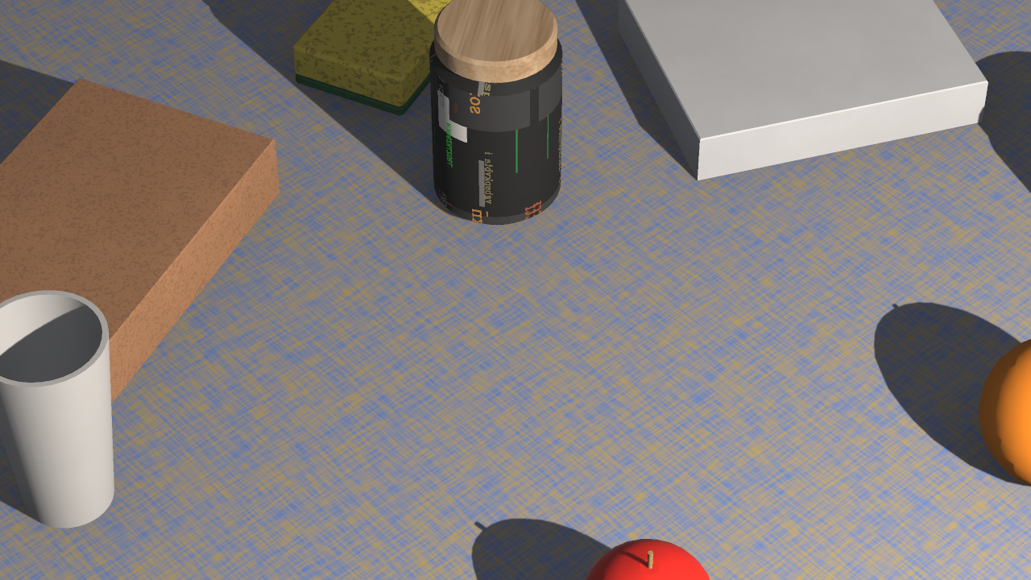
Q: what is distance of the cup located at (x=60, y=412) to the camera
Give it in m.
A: The estimated depth of the cup located at (x=60, y=412) from the camera is 1.24 m.
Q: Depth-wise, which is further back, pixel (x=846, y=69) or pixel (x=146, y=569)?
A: Of pixel (x=846, y=69) and pixel (x=146, y=569), the more remote from the camera is pixel (x=846, y=69).
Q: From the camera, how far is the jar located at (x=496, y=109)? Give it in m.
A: From the look of it, the jar located at (x=496, y=109) is 1.40 m from the camera.
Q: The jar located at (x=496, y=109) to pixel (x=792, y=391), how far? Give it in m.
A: The estimated distance from pixel (x=792, y=391) to the jar located at (x=496, y=109) is 0.22 m.
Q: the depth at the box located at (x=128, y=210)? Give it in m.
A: The estimated depth of the box located at (x=128, y=210) from the camera is 1.41 m.
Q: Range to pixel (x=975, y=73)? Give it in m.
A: The camera sees pixel (x=975, y=73) at a depth of 1.51 m.
